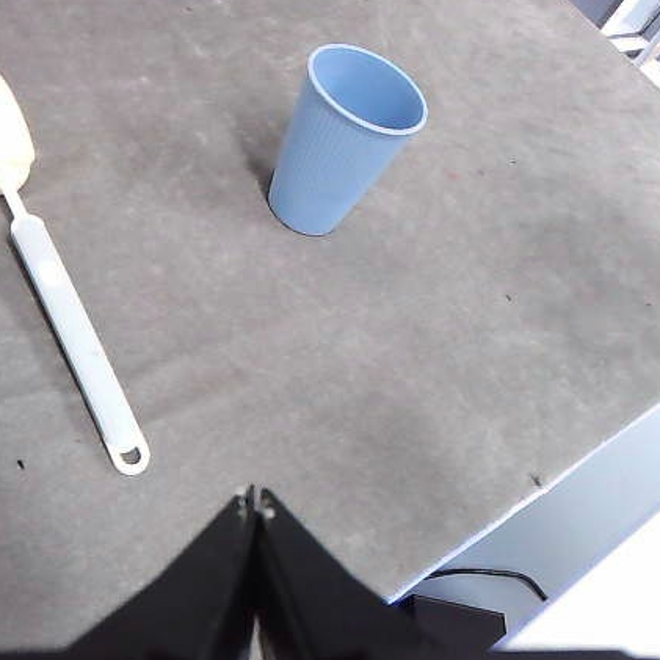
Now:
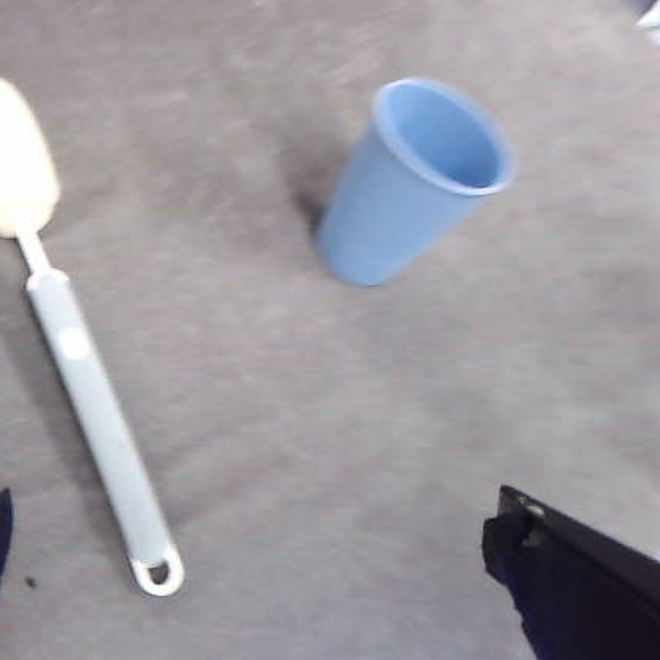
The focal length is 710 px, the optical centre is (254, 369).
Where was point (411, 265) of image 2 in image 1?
[356, 218]
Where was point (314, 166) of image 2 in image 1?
[266, 137]
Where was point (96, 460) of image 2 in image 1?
[73, 367]
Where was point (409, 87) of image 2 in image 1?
[338, 49]
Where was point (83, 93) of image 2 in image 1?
[57, 79]
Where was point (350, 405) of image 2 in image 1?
[299, 331]
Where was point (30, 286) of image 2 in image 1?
[12, 229]
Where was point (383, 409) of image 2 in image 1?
[329, 335]
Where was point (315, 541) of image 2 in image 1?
[268, 438]
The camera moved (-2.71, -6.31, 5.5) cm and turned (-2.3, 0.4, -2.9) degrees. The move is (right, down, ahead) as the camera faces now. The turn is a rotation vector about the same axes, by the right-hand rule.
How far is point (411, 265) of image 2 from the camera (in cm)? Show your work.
In image 1: (356, 218)
Lens distortion: small
With the camera's turn undone = (356, 218) rotated by (2.3, -0.4, 2.9) degrees = (360, 193)
Parallax in y = 193 - 265 = -72 px
Pixels from centre = 193 - 369 = -176 px
Depth = (focal length * move down - pixels from centre * move ahead) / parallax = (710 * (-6.31) - (-176) * 5.5) / (-72) = (-4480.1 - (-968)) / (-72) = -3512.1 / (-72) = 48.8 cm
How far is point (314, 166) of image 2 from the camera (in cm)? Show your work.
In image 1: (266, 137)
Lens distortion: small
With the camera's turn undone = (266, 137) rotated by (2.3, -0.4, 2.9) degrees = (274, 106)
Parallax in y = 106 - 166 = -60 px
Pixels from centre = 106 - 369 = -263 px
Depth = (focal length * move down - pixels from centre * move ahead) / parallax = (710 * (-6.31) - (-263) * 5.5) / (-60) = (-4480.1 - (-1446.5)) / (-60) = -3033.6 / (-60) = 50.6 cm
